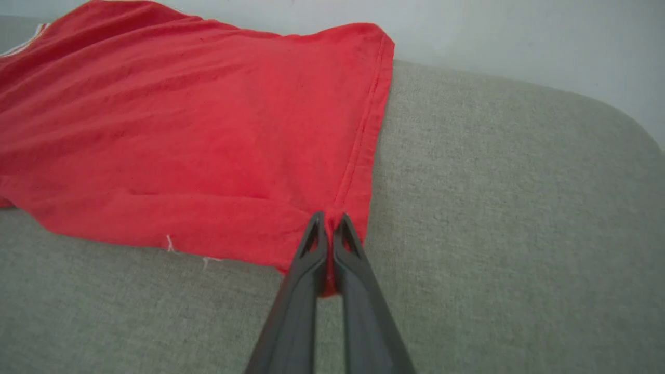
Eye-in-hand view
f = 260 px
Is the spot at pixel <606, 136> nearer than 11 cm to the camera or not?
No

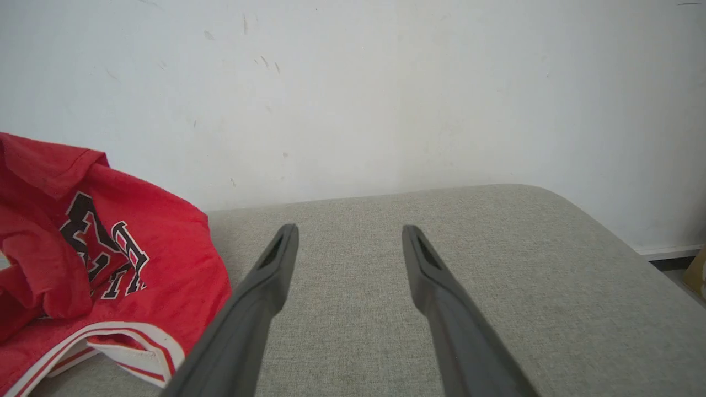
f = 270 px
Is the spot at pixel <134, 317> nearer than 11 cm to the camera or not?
No

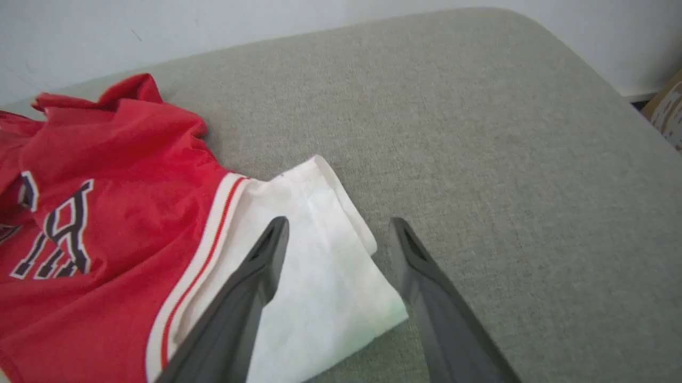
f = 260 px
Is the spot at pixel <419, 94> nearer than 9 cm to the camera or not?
No

